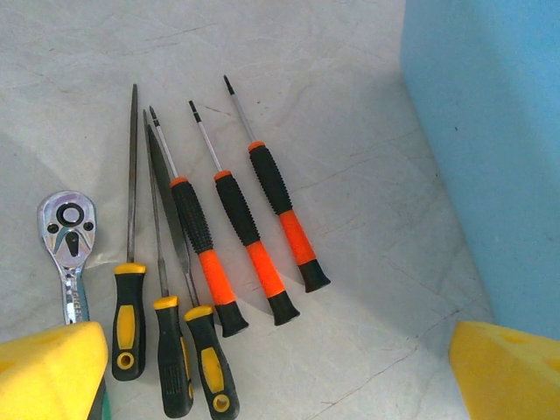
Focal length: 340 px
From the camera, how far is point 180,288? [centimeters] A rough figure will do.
around 20 centimeters

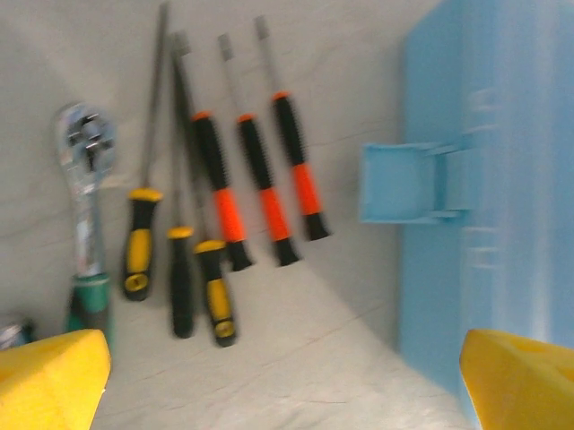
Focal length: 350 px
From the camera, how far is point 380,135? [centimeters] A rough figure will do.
around 25 centimeters

